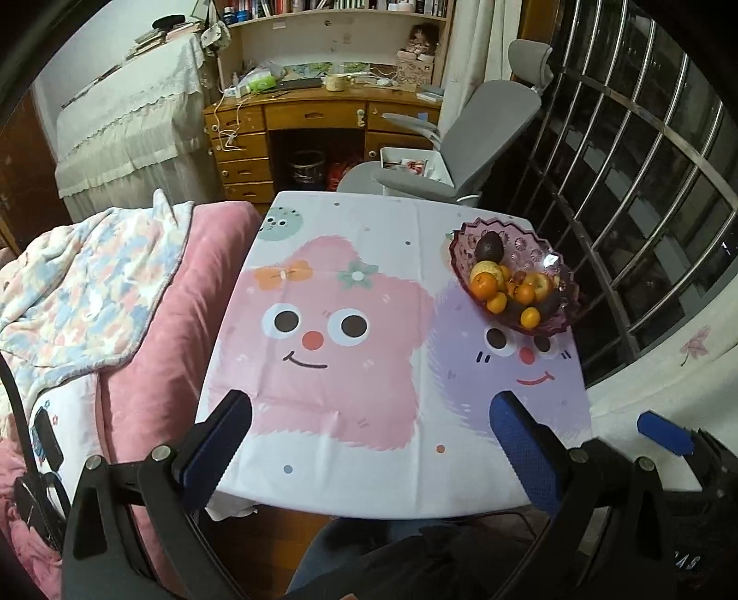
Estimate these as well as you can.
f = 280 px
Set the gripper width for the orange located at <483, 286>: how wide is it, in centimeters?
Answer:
4.2
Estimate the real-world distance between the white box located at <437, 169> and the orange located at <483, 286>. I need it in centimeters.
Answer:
83.3
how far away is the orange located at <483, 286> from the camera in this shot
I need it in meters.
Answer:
0.399
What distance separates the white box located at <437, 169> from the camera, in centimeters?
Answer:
102.3
